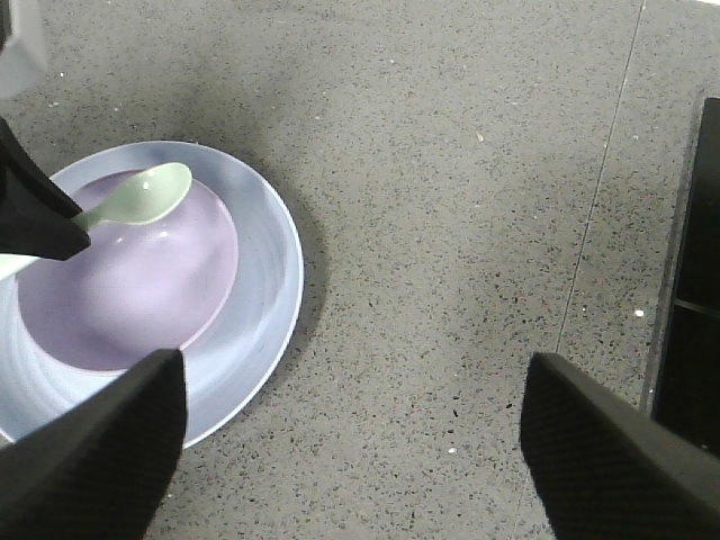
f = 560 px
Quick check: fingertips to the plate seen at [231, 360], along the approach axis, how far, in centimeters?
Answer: About 21.6 cm
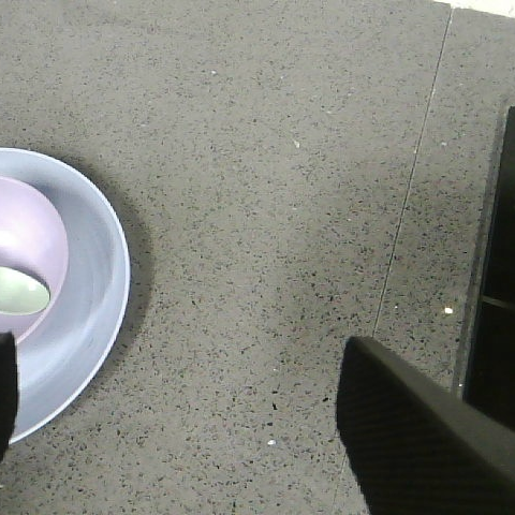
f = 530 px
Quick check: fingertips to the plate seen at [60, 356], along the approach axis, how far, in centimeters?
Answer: About 21.3 cm
